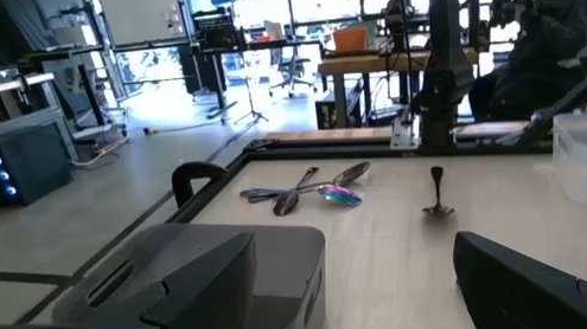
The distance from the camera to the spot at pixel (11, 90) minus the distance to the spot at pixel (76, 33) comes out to -51 cm.
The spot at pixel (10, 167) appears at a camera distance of 271 cm.
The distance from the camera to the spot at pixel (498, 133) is 68 cm.
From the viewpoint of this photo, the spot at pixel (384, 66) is 174 cm away.
